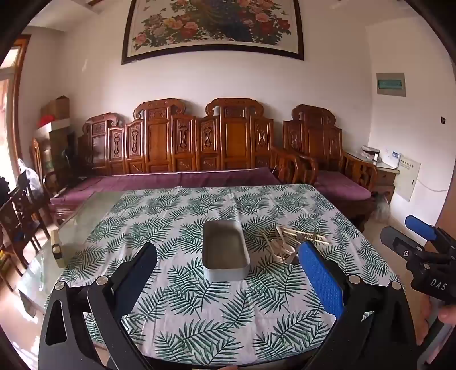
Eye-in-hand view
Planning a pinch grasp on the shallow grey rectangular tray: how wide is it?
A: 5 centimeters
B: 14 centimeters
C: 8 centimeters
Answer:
B: 14 centimeters
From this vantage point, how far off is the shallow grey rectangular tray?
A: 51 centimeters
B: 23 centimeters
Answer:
A: 51 centimeters
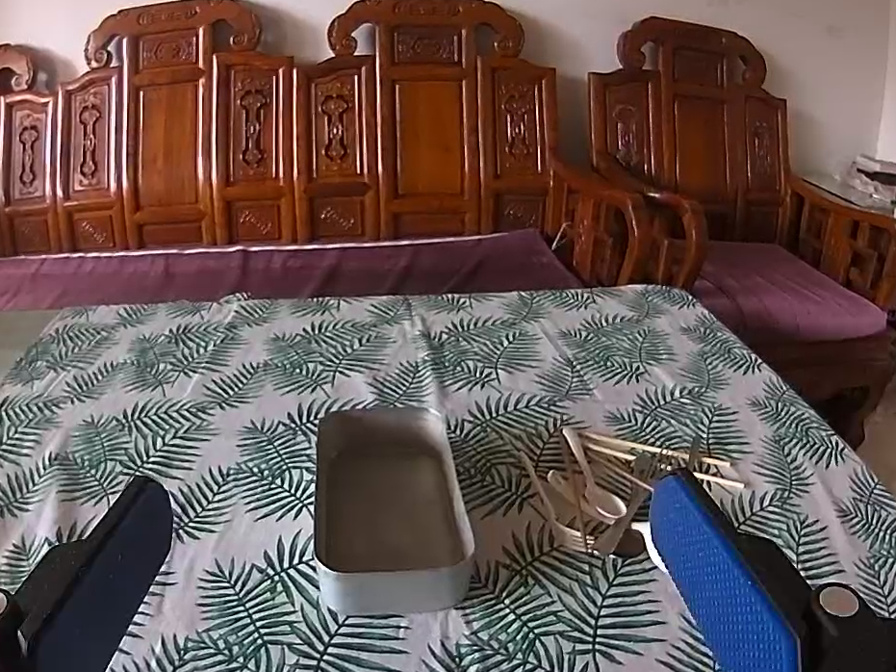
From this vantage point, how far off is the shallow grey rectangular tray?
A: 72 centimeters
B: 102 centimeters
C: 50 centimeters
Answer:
C: 50 centimeters
